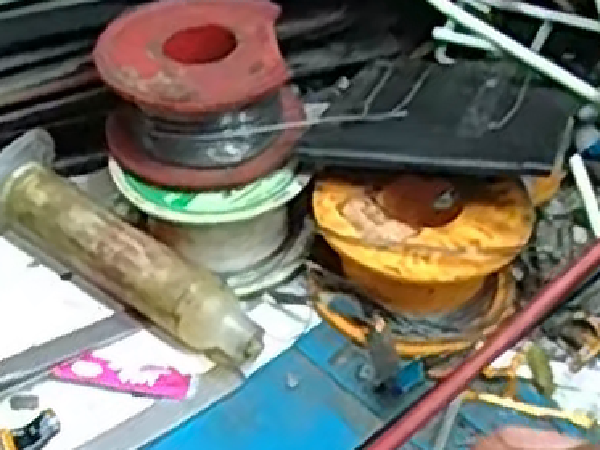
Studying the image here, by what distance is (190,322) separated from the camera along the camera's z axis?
275mm

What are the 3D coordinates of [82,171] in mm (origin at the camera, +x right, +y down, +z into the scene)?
(-63, -16, 323)

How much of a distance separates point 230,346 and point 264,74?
0.066m

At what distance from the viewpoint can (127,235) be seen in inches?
11.14

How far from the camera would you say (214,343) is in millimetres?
276

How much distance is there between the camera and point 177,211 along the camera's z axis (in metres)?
0.281

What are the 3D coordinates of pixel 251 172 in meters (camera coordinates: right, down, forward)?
(-0.012, -0.013, 0.285)

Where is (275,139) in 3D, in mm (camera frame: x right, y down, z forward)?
(-7, -22, 290)

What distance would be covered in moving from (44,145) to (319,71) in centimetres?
8.9

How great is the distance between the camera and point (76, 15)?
12.07 inches

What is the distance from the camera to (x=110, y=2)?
0.308 m

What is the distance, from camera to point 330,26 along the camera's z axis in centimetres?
35.0

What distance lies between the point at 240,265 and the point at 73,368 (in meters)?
0.053

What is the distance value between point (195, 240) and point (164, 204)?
0.053ft

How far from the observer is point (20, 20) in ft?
0.982

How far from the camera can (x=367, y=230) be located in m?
0.279
